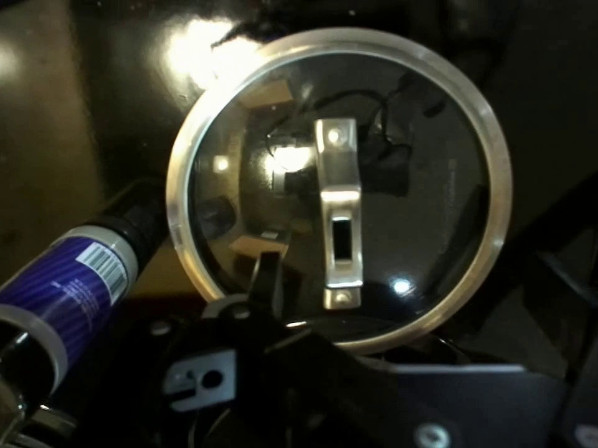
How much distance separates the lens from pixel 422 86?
8.57 inches

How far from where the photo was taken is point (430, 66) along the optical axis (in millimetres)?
212

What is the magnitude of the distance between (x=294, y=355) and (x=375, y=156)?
159mm

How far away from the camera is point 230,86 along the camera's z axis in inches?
8.75

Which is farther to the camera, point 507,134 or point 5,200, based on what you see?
point 5,200

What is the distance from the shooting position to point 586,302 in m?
0.123

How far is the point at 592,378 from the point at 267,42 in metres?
0.191

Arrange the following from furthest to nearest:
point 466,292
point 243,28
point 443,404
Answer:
point 466,292
point 243,28
point 443,404

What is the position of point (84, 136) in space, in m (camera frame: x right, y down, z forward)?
(-0.111, -0.045, 0.242)

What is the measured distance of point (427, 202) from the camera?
240 millimetres

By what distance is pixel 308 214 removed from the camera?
0.247 m

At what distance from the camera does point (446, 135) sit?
8.88 inches

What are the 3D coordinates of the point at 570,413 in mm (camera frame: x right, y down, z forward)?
(44, 31, 73)

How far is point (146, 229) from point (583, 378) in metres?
0.227

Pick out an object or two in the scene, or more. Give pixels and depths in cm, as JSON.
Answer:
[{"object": "lid", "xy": [340, 186], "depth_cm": 20.6}, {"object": "purple-labelled bottle", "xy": [62, 292], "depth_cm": 19.8}]

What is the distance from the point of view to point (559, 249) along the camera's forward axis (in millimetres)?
251

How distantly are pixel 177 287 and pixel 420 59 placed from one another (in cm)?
18.2

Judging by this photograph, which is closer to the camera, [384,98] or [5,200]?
[384,98]
